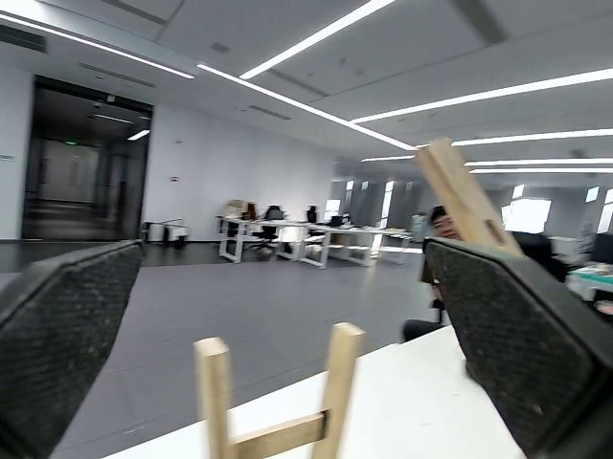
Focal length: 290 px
| the point at 522,438 depth estimate (cm) | 7.0 |
| the point at 460,279 → the point at 335,377 length (cm) | 22.8 |
| the point at 278,397 range from camera (cm) | 51.4 |
| straight-line distance the point at 513,258 to the point at 522,438 (cm) | 4.4 |
| more distant: the point at 72,320 or the point at 335,377 | point at 335,377 |
| viewer distance to the point at 460,279 (cm) | 8.4 |
| the point at 513,258 range from camera (cm) | 7.2 |
